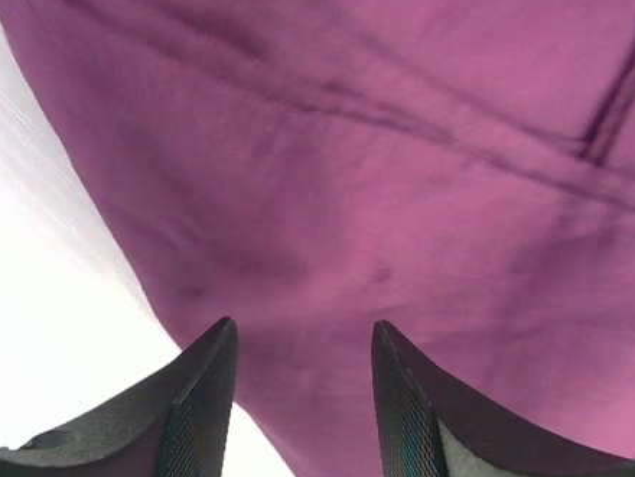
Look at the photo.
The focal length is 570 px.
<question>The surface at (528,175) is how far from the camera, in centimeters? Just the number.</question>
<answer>17.6</answer>
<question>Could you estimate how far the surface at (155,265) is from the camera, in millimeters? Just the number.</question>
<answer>145</answer>
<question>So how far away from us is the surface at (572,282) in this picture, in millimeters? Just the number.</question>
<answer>182</answer>
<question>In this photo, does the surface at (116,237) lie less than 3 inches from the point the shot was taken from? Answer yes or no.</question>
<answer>no</answer>
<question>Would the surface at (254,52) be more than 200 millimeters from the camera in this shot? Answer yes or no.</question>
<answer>no</answer>
